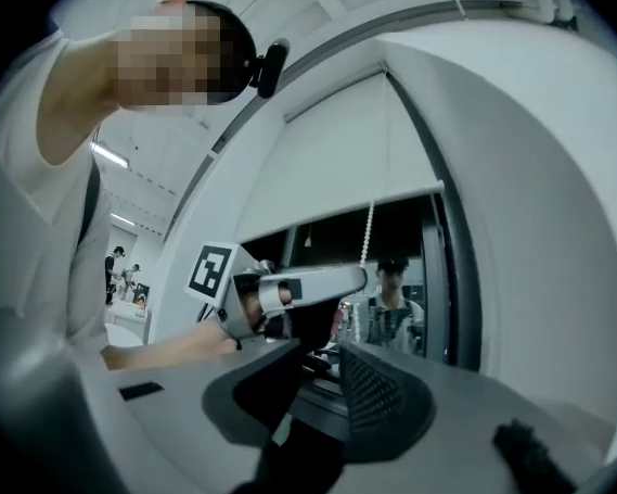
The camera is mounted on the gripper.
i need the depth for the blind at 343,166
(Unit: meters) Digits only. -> 0.434
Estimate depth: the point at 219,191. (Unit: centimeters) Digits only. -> 66.6
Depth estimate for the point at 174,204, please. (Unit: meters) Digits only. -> 2.674
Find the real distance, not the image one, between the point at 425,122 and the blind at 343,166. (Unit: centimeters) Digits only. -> 28.1
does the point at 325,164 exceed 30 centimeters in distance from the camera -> Yes.
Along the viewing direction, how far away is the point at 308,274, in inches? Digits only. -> 5.8
